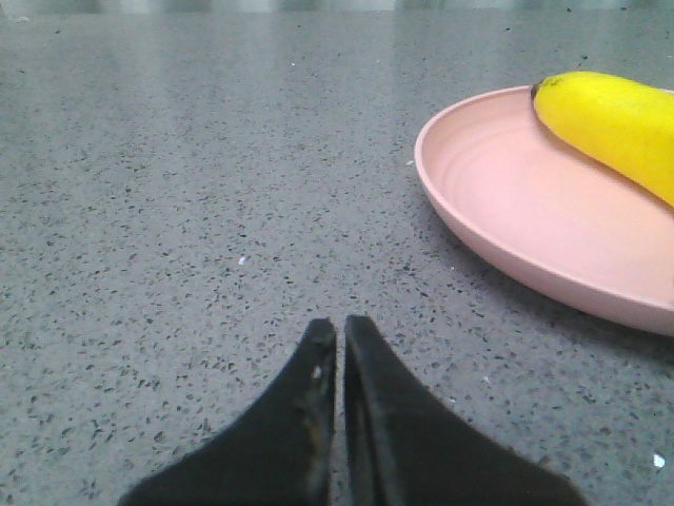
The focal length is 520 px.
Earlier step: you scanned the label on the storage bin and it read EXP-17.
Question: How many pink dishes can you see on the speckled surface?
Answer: Just one

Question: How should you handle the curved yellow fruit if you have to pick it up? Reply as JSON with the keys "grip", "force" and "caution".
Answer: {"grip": "close the jaws across its narrower width", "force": "gentle", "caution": "avoid squeezing hard or knocking the dish it rests on"}

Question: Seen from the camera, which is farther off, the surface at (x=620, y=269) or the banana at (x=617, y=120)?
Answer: banana at (x=617, y=120)

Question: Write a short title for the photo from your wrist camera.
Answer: Yellow Banana on a Pink Plate

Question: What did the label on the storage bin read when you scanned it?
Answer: The label on the storage bin read EXP-17.

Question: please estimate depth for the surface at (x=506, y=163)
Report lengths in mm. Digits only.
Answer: 273

